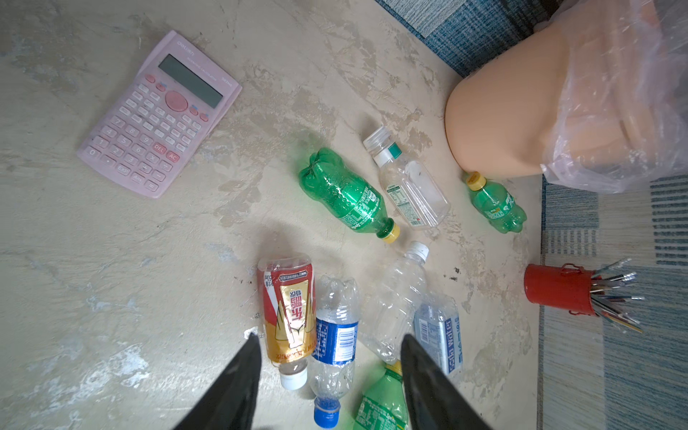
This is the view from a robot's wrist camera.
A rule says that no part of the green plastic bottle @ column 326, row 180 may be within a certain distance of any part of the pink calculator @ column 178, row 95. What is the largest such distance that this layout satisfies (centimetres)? 10.4 cm
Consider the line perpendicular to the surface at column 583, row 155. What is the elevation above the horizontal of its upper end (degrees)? 40°
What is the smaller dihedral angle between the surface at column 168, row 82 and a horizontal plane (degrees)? 3°
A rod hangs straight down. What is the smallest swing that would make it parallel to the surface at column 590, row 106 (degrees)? 18°
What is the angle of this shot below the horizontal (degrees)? 58°
